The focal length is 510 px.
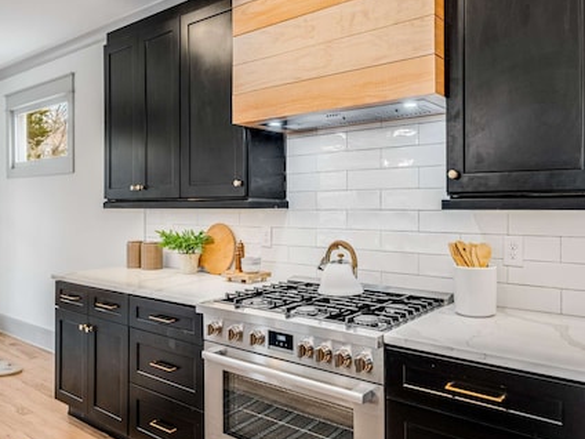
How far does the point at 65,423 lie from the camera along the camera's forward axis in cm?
334

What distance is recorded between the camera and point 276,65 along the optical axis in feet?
7.47

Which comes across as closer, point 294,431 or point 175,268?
point 294,431

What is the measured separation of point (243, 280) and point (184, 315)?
1.46ft

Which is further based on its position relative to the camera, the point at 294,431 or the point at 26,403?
the point at 26,403

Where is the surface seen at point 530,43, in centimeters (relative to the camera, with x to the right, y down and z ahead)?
(81, -60, 166)

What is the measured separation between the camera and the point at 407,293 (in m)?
2.37

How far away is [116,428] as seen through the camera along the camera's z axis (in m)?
2.96

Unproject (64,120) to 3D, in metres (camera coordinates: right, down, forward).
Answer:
(-2.04, -0.89, 4.73)

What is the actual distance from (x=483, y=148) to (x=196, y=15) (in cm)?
181

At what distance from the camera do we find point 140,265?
358 centimetres

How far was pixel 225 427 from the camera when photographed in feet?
7.60

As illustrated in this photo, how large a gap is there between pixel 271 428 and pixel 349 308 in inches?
23.1

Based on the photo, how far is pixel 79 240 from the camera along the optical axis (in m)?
4.51

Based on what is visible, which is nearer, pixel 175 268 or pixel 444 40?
pixel 444 40

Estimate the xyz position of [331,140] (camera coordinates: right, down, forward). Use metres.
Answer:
(0.21, -0.42, 2.67)

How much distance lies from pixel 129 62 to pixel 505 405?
2.87 metres

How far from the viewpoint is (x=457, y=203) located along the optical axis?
1880mm

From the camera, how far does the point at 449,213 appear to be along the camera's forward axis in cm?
225

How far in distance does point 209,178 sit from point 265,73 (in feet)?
2.42

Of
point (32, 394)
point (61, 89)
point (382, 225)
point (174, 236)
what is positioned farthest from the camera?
point (61, 89)

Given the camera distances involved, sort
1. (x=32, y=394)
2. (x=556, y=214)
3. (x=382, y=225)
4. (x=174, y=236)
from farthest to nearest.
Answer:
1. (x=32, y=394)
2. (x=174, y=236)
3. (x=382, y=225)
4. (x=556, y=214)

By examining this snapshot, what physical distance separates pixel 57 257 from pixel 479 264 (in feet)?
13.1
